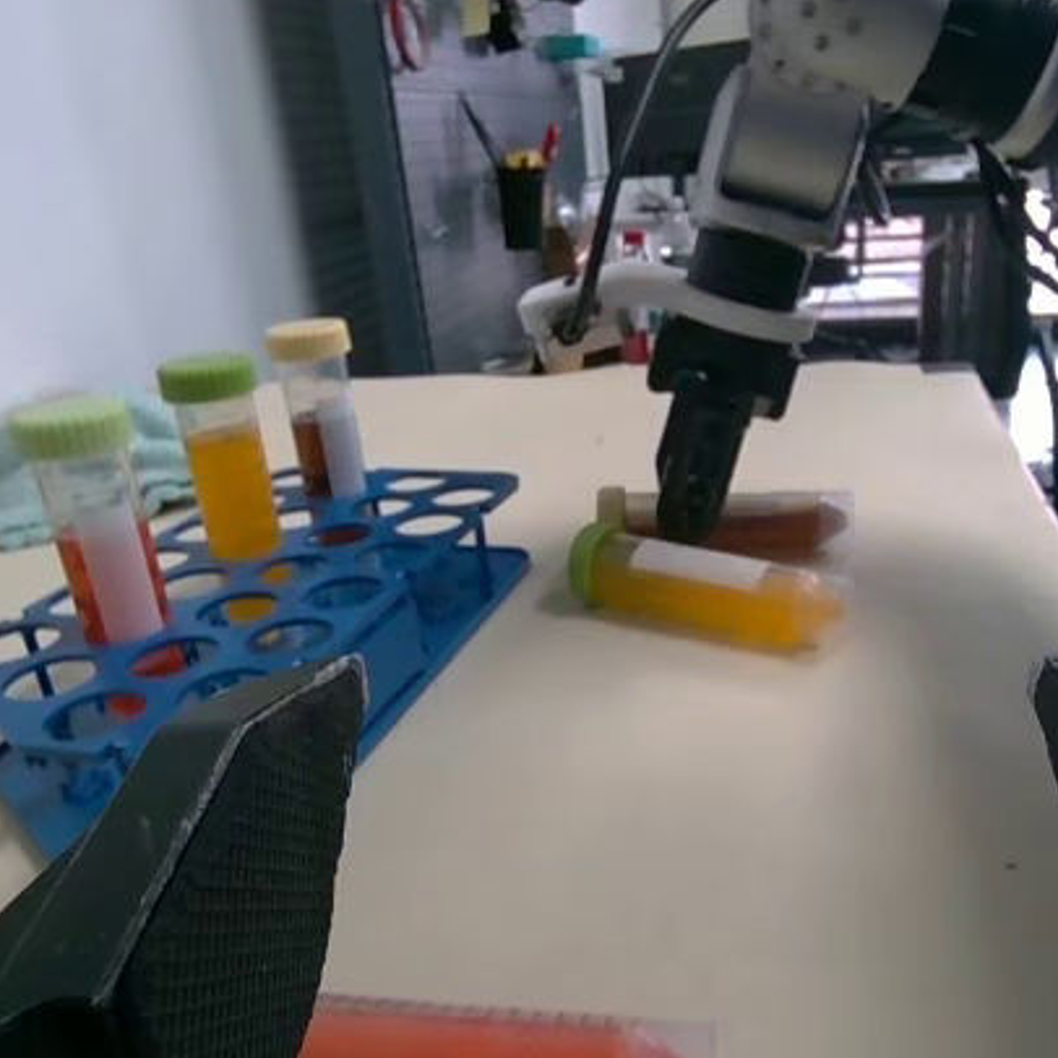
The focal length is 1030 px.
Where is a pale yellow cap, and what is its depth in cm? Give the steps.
Location: (324, 337)
Edges: (267, 340), (350, 340)
Apparent size = 350 - 267 = 83 px
True size: about 3.4 cm
Distance from the camera = focal length * true size / apparent size = 1030 * 3.4 / 83 = 42.2 cm
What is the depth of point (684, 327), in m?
0.42
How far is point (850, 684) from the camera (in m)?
0.36
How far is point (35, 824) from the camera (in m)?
0.31
